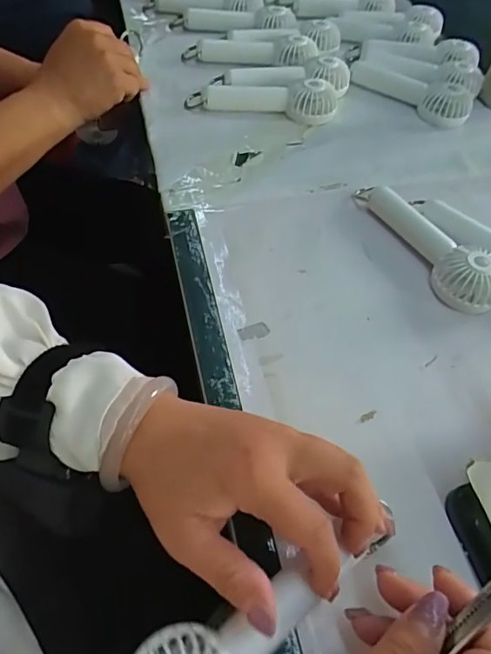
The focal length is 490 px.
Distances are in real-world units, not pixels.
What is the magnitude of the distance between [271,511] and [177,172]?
34.7cm

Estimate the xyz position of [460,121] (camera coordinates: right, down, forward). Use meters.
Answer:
(0.245, -0.234, 0.558)

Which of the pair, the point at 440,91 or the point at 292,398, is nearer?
the point at 292,398

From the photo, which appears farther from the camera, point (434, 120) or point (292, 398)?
point (434, 120)

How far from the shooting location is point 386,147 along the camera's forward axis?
0.541m

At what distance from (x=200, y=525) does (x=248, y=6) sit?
0.679 m

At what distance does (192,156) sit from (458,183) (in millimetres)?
273

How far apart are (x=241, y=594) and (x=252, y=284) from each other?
237mm

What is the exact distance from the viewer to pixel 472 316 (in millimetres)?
398

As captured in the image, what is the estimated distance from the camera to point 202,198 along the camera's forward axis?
0.462m

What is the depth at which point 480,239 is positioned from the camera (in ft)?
1.413

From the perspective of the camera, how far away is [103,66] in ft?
1.558

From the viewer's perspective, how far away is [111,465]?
263mm

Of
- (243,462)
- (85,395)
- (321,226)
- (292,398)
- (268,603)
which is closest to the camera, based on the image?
(268,603)

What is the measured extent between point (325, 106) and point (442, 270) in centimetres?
24.5

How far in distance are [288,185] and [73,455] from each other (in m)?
0.323

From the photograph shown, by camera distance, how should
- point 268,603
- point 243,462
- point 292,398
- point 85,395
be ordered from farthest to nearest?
point 292,398, point 85,395, point 243,462, point 268,603

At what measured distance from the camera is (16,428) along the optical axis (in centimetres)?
27.7

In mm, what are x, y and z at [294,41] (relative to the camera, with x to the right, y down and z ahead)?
(60, -347, 596)

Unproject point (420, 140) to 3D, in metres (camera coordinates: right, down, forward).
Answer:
(0.196, -0.208, 0.547)

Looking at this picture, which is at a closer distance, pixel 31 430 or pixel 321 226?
pixel 31 430

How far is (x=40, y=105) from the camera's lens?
1.509 ft

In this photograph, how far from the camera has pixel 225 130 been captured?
1.724 ft
